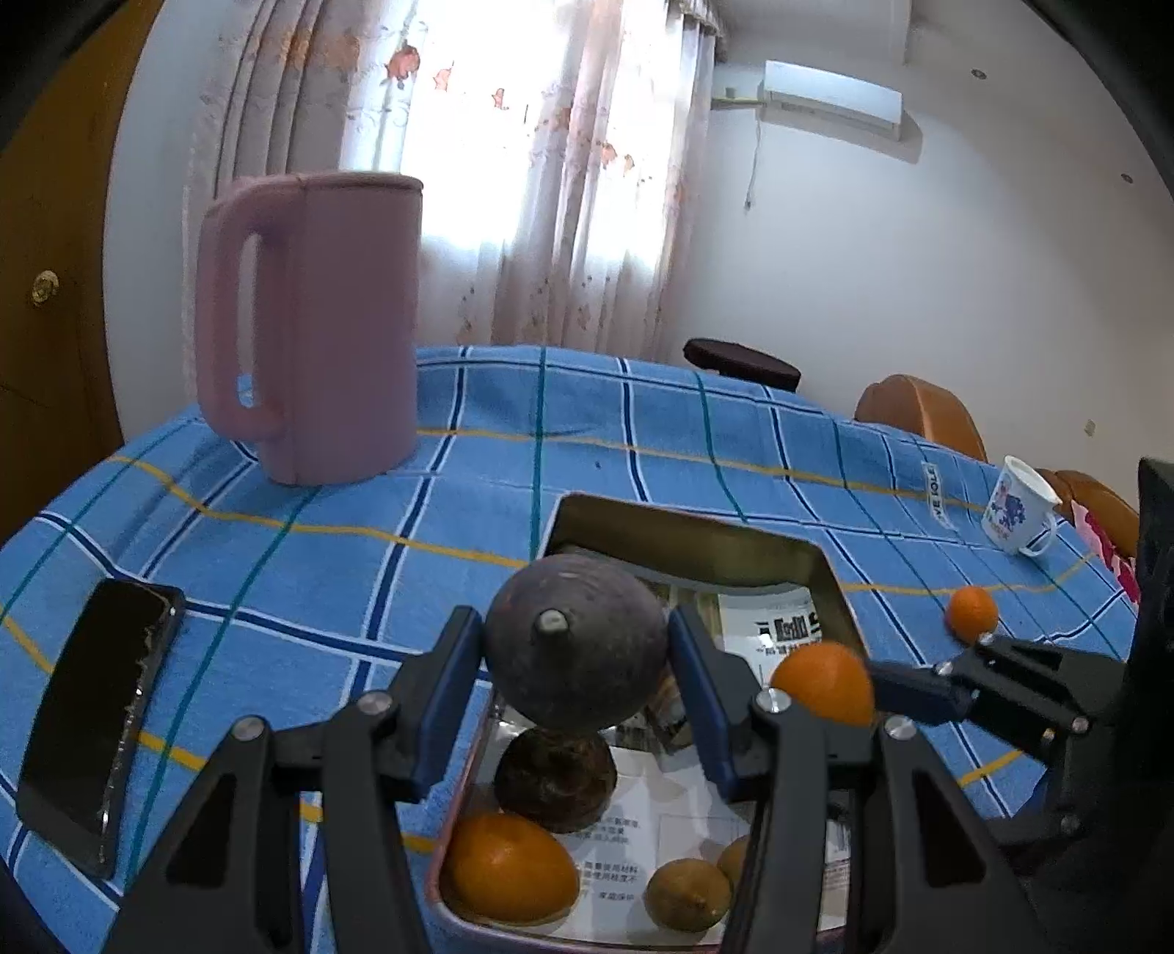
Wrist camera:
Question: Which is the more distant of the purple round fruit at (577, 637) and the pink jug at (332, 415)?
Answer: The pink jug.

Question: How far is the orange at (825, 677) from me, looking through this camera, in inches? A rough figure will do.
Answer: 4 inches.

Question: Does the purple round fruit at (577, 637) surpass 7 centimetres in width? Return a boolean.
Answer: False

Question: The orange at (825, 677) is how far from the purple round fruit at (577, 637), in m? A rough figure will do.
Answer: 0.08 metres.

